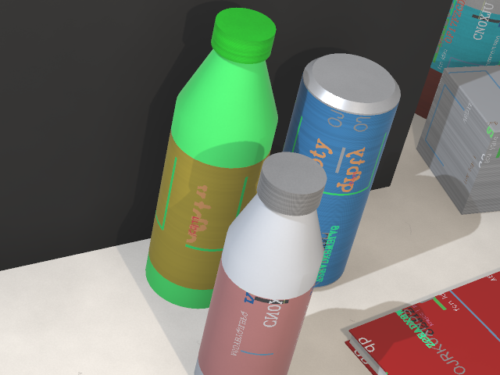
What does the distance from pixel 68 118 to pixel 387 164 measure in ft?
0.790

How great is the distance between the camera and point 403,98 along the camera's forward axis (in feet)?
2.419

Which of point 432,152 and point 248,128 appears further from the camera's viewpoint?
point 432,152

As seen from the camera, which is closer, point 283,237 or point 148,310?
point 283,237

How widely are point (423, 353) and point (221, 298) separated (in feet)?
0.463

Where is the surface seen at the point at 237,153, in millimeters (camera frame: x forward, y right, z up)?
(601, -6, 17)

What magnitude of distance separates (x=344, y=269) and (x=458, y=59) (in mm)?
199

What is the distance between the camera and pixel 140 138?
65.0cm

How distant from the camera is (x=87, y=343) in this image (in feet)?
2.081

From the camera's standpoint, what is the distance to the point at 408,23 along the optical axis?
0.695m

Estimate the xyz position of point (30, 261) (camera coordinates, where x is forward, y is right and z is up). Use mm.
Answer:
(670, -123, -41)

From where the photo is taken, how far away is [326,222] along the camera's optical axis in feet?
2.169

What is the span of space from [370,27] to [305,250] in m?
0.181

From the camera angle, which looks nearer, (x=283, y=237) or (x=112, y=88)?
(x=283, y=237)

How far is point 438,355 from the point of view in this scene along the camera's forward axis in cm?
66.2

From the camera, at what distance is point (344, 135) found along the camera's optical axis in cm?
62.3

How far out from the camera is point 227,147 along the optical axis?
0.597 metres
